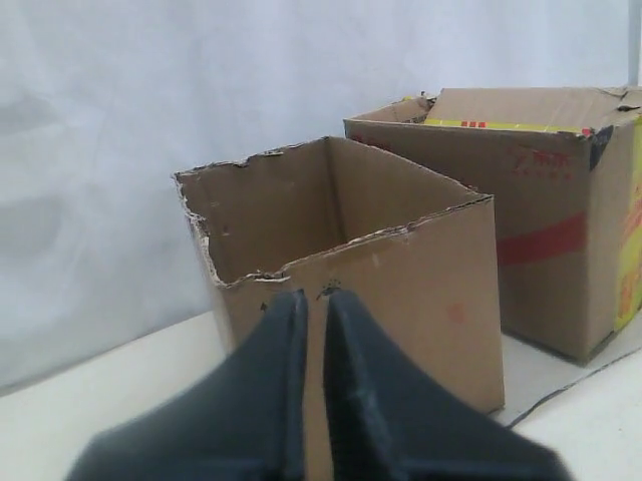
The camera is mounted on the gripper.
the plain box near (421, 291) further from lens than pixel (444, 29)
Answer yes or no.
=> No.
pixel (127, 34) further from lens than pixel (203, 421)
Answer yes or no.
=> Yes.
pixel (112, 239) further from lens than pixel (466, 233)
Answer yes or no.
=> Yes.
